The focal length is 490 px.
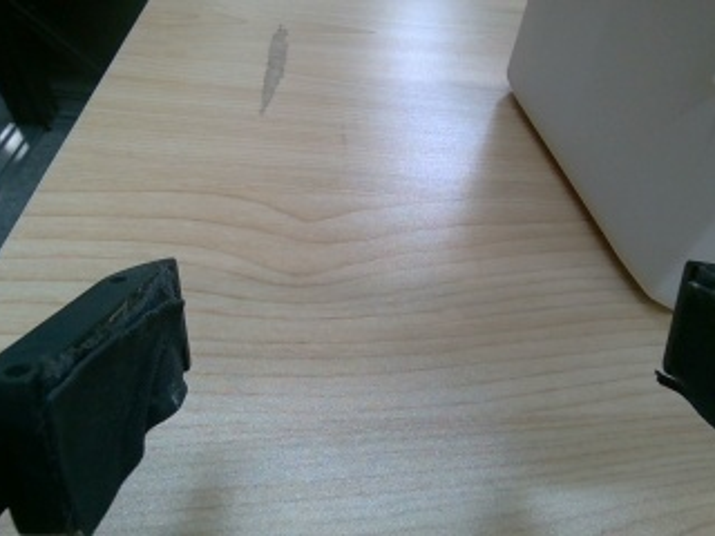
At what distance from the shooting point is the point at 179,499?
106 mm

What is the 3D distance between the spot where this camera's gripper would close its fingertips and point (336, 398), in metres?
0.035

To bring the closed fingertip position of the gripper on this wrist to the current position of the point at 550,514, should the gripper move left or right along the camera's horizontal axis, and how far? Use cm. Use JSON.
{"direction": "right", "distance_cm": 3.1}

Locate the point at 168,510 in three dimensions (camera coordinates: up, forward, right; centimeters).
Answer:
(-5.2, 10.5, -4.0)

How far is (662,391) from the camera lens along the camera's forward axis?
0.136 meters

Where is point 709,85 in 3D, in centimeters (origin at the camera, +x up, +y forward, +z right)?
(4.8, 12.4, 9.3)

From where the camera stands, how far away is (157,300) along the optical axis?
0.077m

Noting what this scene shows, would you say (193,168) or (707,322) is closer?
(707,322)

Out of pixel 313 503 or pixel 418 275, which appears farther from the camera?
pixel 418 275

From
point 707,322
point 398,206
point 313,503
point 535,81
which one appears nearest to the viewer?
point 707,322

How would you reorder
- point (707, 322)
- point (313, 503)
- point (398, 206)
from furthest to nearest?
point (398, 206) → point (313, 503) → point (707, 322)

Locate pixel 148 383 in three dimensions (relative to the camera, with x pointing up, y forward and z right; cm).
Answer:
(-1.8, 7.5, -3.2)

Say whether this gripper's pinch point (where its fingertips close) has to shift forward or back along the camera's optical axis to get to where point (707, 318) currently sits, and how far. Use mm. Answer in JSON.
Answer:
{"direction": "back", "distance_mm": 39}

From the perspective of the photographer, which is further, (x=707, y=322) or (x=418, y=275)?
(x=418, y=275)

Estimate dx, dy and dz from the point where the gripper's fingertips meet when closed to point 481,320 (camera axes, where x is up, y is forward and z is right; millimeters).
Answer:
(-8, 34, 24)

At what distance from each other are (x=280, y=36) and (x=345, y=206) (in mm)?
137

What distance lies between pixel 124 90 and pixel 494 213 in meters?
0.163

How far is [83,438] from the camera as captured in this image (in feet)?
0.203

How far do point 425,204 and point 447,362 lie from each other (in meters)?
0.067

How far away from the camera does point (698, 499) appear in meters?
0.116

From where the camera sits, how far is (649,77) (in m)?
0.145

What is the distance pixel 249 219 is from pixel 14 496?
0.377ft

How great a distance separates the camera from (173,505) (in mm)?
105

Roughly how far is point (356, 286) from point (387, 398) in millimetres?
38

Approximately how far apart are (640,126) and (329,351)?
0.395 feet

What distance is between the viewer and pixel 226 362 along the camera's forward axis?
0.129 m

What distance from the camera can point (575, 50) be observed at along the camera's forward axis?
18.3 centimetres
